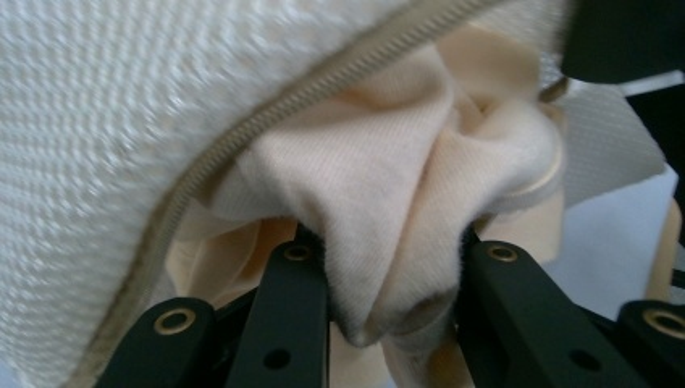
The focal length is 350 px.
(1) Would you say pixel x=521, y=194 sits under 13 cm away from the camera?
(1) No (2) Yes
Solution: (2)
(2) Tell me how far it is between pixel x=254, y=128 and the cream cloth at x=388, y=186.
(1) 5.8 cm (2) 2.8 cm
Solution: (2)
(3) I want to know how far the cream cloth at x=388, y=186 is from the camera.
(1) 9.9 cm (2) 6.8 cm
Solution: (2)
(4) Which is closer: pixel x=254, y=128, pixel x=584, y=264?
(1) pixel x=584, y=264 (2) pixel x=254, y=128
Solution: (2)
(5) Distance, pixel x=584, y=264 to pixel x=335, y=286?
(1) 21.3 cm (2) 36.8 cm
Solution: (1)
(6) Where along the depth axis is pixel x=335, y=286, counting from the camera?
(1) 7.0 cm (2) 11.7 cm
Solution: (1)
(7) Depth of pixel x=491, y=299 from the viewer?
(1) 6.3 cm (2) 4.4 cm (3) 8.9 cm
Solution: (1)
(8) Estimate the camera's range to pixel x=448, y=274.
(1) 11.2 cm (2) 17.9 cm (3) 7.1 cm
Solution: (3)
